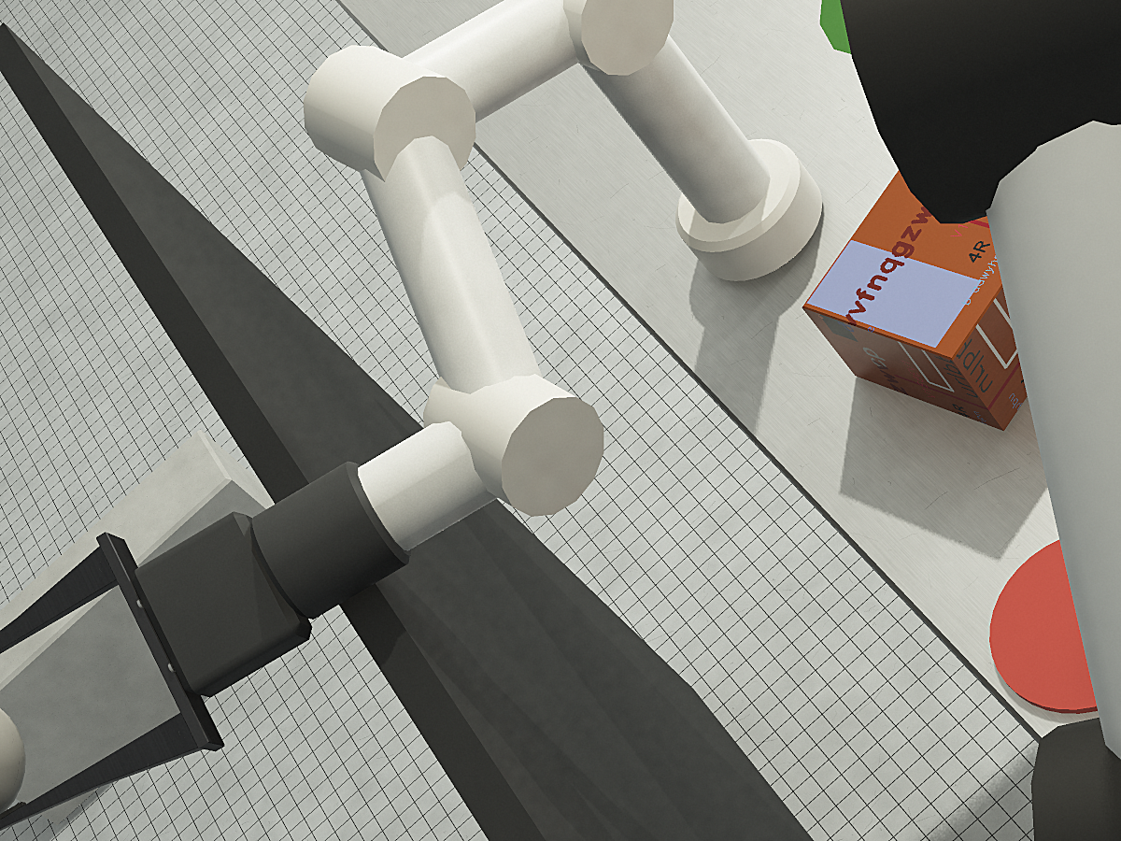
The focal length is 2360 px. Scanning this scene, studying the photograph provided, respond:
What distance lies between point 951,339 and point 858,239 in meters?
0.092

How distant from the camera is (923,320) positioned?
43.90 inches

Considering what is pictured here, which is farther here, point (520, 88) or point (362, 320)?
point (362, 320)

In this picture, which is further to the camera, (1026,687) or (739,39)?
(739,39)

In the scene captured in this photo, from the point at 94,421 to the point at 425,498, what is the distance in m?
2.006

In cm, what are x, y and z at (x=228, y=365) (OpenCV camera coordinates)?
(-17.6, -2.9, 124.5)

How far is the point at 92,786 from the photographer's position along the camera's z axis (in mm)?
1087

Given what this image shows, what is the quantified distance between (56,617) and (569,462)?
0.256 meters

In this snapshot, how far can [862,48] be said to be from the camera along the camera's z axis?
0.647 meters

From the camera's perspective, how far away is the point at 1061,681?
1.037 m

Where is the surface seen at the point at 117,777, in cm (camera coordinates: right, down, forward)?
(-20.4, 16.4, 108.5)

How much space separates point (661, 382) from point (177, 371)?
75.2 centimetres

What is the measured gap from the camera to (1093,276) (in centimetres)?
64.6

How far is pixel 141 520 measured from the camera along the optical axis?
2.504 meters

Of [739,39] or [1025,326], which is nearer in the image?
[1025,326]

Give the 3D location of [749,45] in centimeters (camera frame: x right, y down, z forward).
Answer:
(11.2, -22.2, 139.4)

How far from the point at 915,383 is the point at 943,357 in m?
0.060

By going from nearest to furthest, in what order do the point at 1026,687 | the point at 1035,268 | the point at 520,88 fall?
1. the point at 1035,268
2. the point at 1026,687
3. the point at 520,88

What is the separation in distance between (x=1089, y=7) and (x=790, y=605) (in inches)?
64.81

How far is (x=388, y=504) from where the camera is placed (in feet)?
3.496

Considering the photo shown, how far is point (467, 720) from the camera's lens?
40.09 inches

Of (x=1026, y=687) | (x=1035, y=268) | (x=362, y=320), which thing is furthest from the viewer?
(x=362, y=320)

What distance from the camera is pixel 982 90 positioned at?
637 millimetres
